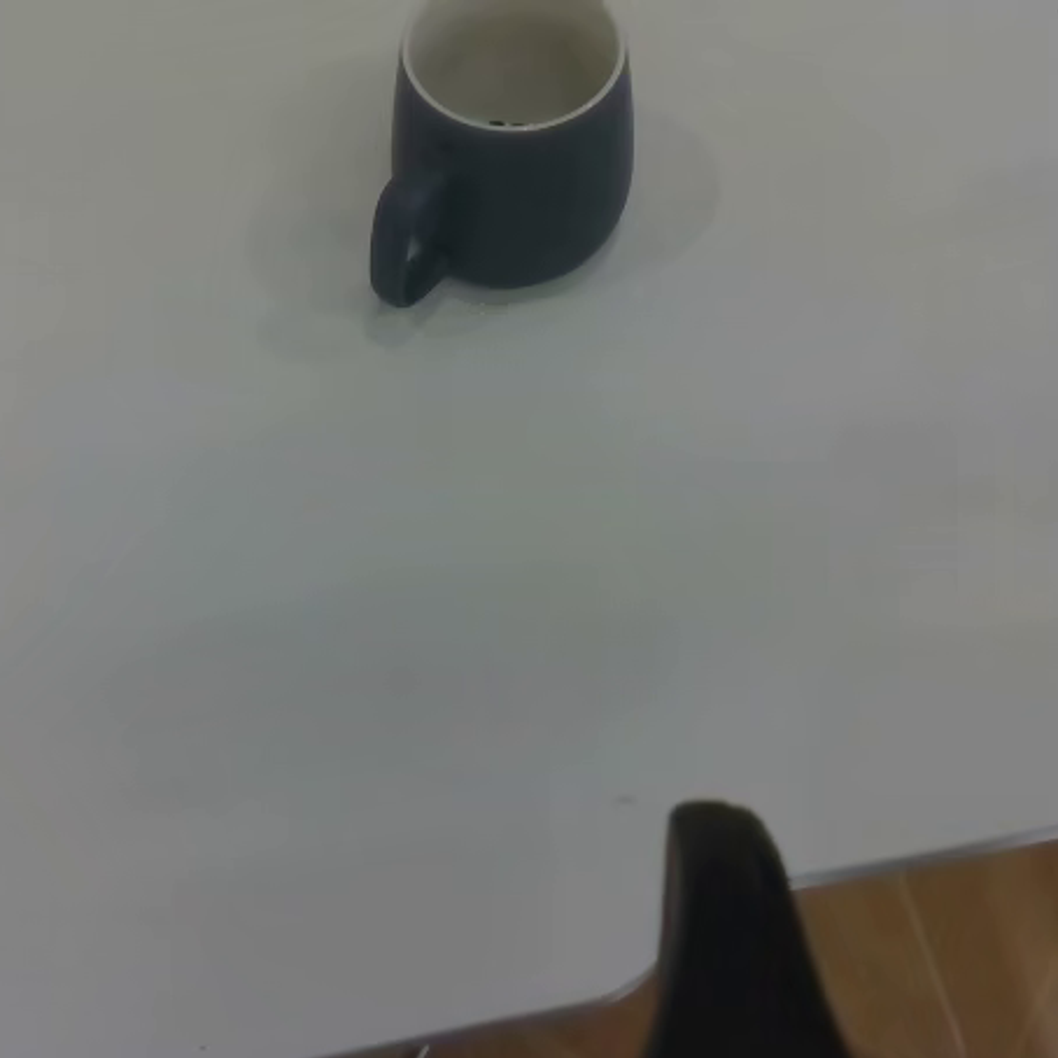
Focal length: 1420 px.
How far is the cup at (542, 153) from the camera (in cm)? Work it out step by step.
Real span ≈ 9.1 cm
Opposite edges: (392, 153), (632, 153)
Span in the image = 632 − 392 = 240 px
Distance = focal length × real span ÷ span in the image = 1420 × 9.1 ÷ 240 = 53.8 cm
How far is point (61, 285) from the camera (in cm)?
57.5
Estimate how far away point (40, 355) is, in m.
0.56
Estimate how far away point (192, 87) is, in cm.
61.8
